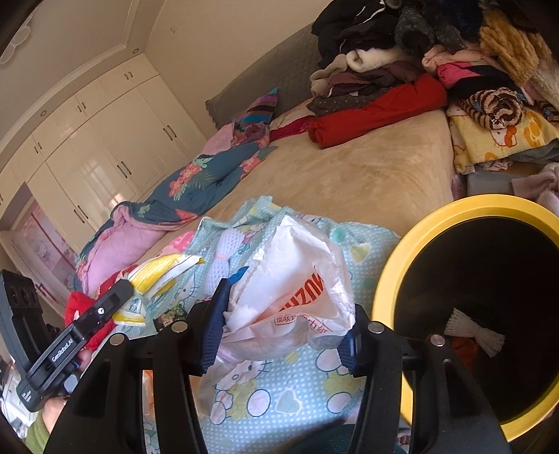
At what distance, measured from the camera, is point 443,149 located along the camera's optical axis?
448 millimetres

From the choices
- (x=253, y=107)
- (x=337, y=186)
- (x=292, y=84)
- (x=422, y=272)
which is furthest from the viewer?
(x=253, y=107)

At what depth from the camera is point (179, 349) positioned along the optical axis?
6.2 centimetres

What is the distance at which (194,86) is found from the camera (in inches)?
85.71

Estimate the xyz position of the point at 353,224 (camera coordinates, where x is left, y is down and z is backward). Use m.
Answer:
(-0.114, -0.005, -0.326)

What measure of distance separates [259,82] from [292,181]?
4.392 ft

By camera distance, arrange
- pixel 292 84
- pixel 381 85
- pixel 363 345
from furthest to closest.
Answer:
pixel 292 84 → pixel 381 85 → pixel 363 345

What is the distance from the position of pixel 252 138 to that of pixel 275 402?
4.156ft

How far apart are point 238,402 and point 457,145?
812 mm

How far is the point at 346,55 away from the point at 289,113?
29.37 inches

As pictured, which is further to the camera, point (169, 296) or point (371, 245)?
point (169, 296)

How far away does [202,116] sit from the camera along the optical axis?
2572 mm

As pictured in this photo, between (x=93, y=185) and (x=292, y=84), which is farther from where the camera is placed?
(x=93, y=185)

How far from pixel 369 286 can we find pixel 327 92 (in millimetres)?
717

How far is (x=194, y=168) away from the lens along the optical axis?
3.286 ft

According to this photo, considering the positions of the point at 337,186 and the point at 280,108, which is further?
the point at 280,108

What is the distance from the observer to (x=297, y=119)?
1185mm

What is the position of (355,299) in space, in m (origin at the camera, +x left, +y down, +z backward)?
(-0.089, 0.084, -0.237)

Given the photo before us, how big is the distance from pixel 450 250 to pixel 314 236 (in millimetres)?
235

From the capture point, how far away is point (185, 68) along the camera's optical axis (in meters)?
2.008

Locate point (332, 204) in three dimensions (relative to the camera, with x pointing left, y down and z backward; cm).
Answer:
(-10.4, -4.4, -42.4)

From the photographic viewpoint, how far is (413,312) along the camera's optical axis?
19.1cm

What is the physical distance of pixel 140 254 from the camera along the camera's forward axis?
1070 millimetres
